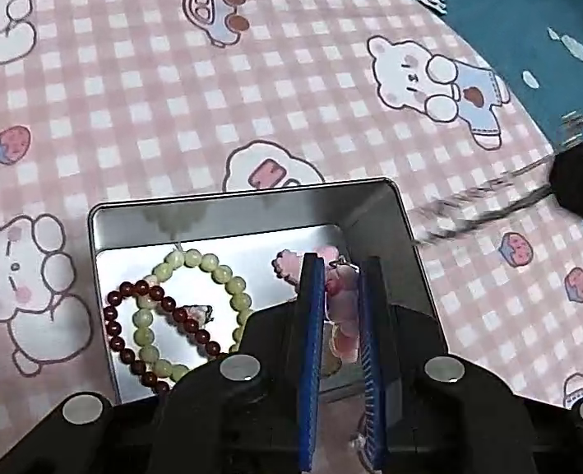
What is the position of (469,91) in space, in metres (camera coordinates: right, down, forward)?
(0.143, -0.114, 0.375)

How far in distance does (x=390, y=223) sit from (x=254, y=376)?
0.175 m

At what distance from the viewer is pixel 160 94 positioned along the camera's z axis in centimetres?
28.8

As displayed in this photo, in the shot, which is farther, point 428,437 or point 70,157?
point 70,157

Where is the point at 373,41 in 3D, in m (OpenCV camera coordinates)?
(0.062, -0.147, 0.359)

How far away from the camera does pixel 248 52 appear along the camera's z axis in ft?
1.041

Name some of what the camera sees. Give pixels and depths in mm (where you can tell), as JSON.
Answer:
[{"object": "chain", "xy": [511, 206]}, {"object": "pink checked cloth", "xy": [142, 76], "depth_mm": 287}, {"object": "pink charm", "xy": [335, 285]}, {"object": "silver metal tin", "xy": [381, 207], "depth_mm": 252}, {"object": "dark red bead bracelet", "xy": [126, 322]}, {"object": "pale green bead bracelet", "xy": [214, 270]}]

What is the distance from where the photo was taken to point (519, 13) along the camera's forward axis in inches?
36.12

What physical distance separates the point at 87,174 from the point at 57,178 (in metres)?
0.017

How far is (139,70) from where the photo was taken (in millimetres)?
288

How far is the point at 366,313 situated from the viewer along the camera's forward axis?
0.101 metres

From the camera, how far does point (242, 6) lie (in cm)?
32.9

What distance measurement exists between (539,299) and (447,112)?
0.156 meters

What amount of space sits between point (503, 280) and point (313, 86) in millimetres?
185

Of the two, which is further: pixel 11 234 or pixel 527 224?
pixel 527 224

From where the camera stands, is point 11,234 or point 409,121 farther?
point 409,121

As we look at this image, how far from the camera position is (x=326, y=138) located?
0.316 metres

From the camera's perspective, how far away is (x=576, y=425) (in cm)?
6.5
